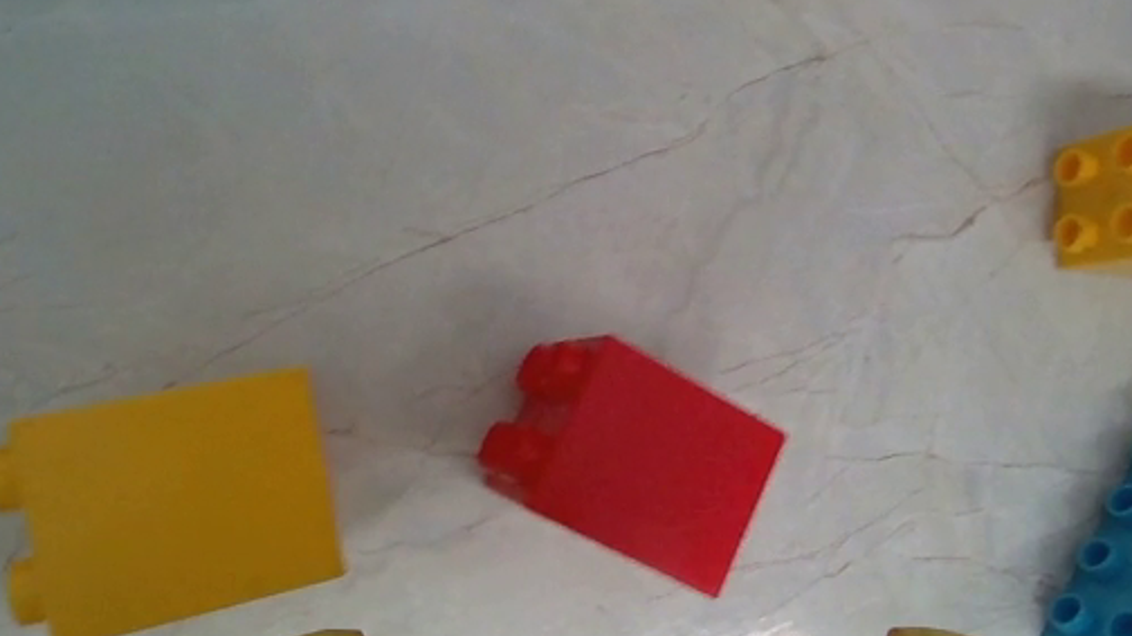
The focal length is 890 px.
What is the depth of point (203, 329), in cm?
15.2
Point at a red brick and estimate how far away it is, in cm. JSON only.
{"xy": [632, 459], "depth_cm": 14.5}
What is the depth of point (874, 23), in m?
0.20
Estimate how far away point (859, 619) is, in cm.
19.7
